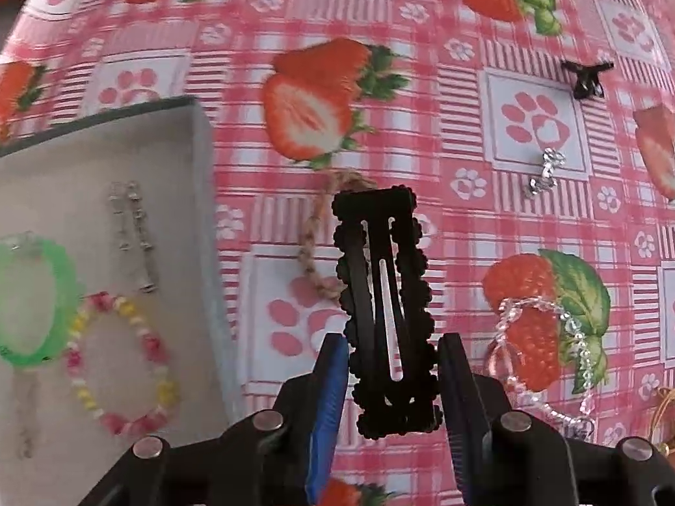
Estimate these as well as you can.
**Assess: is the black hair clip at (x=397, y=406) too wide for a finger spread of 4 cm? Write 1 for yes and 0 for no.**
0

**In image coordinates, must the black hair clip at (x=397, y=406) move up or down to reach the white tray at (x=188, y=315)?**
Up.

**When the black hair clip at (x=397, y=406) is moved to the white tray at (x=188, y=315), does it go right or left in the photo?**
Left.

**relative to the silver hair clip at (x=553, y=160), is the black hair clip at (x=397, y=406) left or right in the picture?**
Left.

